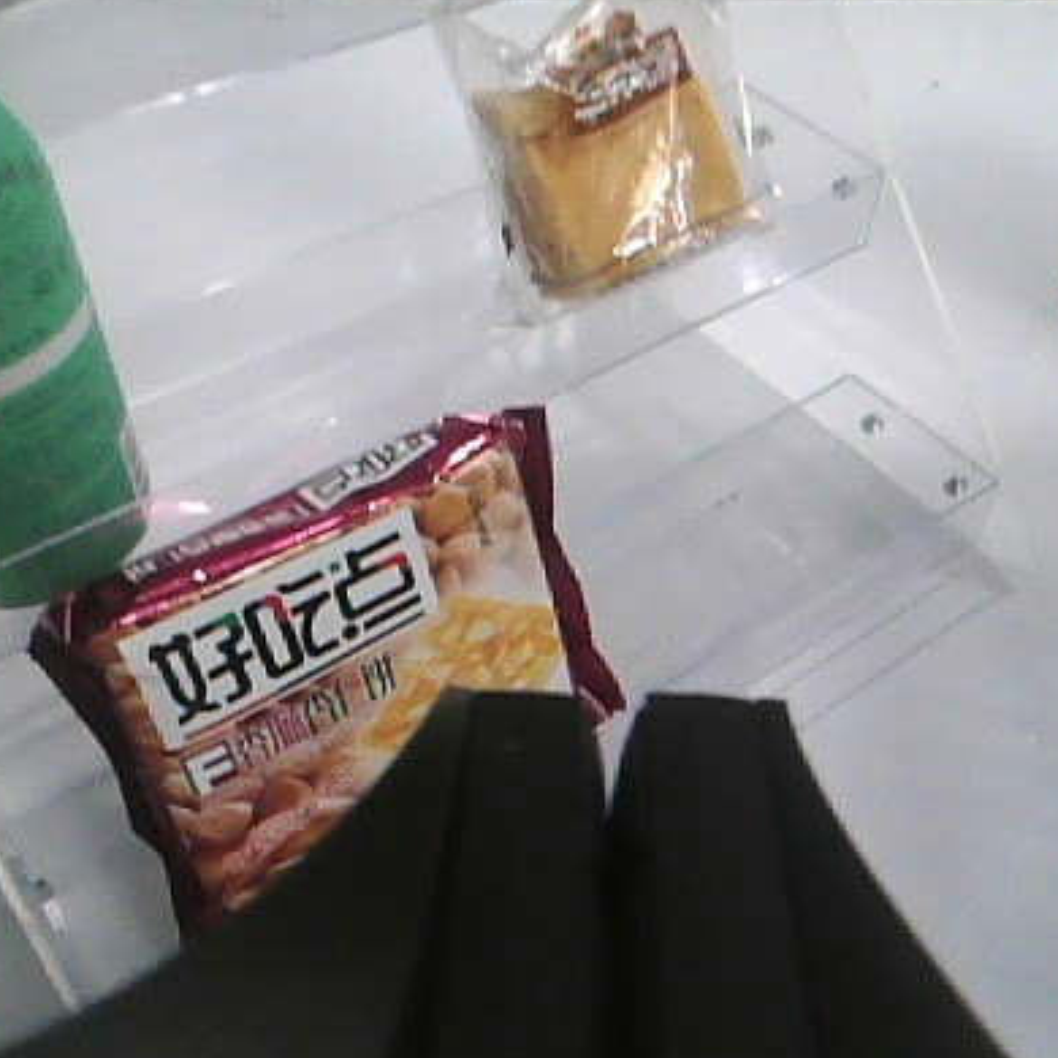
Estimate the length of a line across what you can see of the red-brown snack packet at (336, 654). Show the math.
Real size ≈ 13.4 cm
Endpoints: (116, 772), (554, 539)
Apparent size = sqrt((554 - 116)^2 + (772 - 539)^2) = 496 px
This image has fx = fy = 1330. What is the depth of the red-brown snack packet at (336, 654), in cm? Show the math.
Depth = focal length * real size / apparent size = 1330 * 13.4 / 496 = 35.9 cm
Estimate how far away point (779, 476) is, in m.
0.54
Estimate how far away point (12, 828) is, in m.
0.42
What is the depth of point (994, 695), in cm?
46.5
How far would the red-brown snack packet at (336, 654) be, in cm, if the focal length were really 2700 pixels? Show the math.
Depth = focal length * real size / apparent size = 2700 * 13.4 / 496 = 72.9 cm
